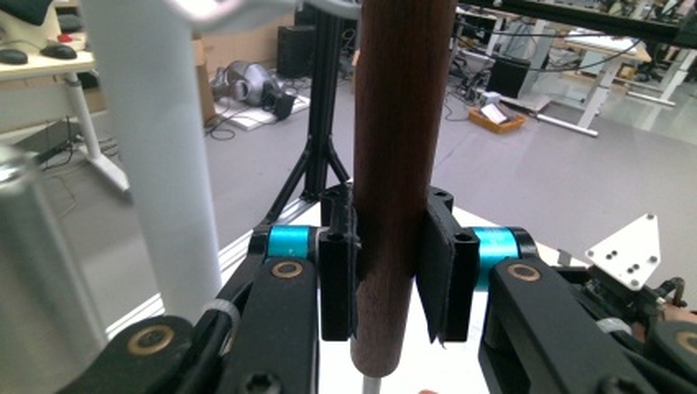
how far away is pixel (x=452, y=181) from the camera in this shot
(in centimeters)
Roughly 209.9 cm
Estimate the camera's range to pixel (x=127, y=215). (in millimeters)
Roughly 1517 mm
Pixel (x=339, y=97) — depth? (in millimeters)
Roughly 3012 mm
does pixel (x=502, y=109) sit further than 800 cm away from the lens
No
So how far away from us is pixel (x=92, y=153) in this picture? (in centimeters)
Roughly 172.1 cm
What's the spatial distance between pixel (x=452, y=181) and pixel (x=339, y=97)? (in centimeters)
Roughly 136.7 cm
